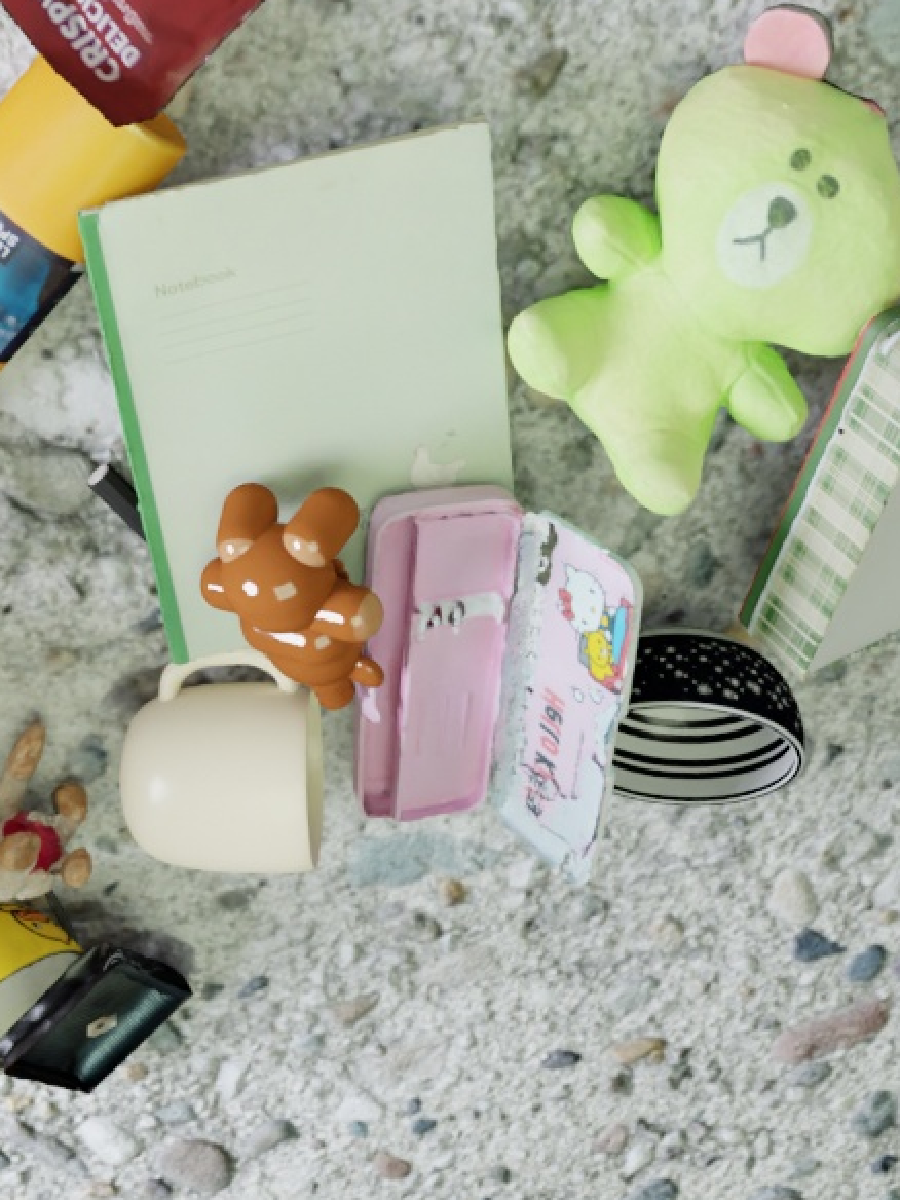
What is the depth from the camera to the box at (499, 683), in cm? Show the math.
Edges: (546, 512), (546, 861)
Real size across the view ≈ 17.3 cm
Size in pixels = 861 − 512 = 349 px
Focal length ≈ 1890 px
Depth = focal length × real size ÷ size in pixels = 1890 × 17.3 ÷ 349 = 93.7 cm
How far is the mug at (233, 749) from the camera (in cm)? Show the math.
Edges: (224, 651), (224, 874)
Real size across the view ≈ 11.4 cm
Size in pixels = 874 − 651 = 223 px
Depth = focal length × real size ÷ size in pixels = 1890 × 11.4 ÷ 223 = 96.6 cm
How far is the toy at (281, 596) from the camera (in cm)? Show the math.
Edges: (327, 487), (327, 711)
Real size across the view ≈ 10.6 cm
Size in pixels = 711 − 487 = 224 px
Depth = focal length × real size ÷ size in pixels = 1890 × 10.6 ÷ 224 = 89.4 cm
